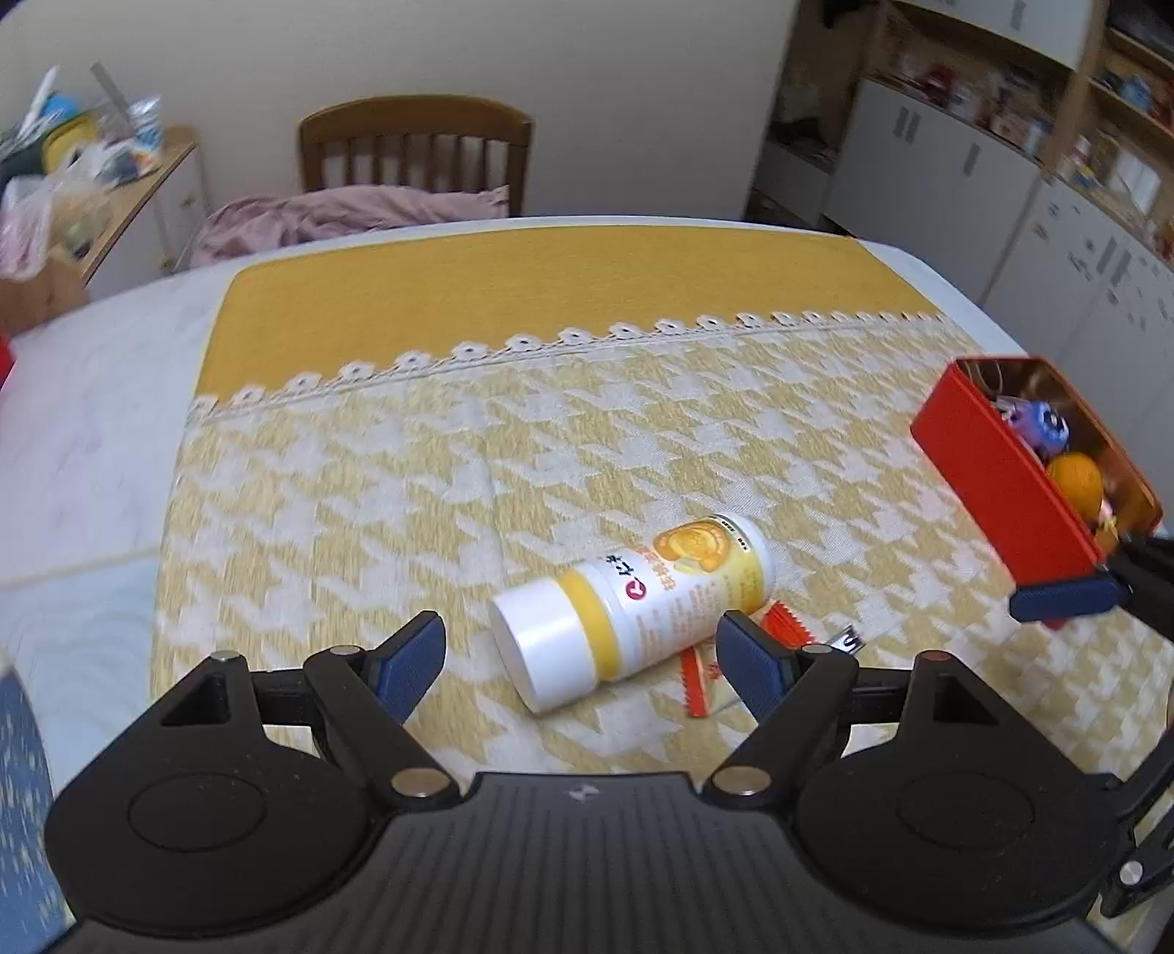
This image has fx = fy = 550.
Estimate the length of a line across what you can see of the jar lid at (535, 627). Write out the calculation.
Real size ~ 4.3 cm
Opposite edges: (518, 586), (567, 701)
Apparent size = sqrt((567 - 518)**2 + (701 - 586)**2) = 125 px
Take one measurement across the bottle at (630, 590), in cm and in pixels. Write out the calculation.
Real size ~ 4.4 cm
Opposite edges: (614, 550), (658, 661)
Apparent size = sqrt((658 - 614)**2 + (661 - 550)**2) = 119 px
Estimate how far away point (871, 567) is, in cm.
26.0
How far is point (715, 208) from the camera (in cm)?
126.9
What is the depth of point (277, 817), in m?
0.047
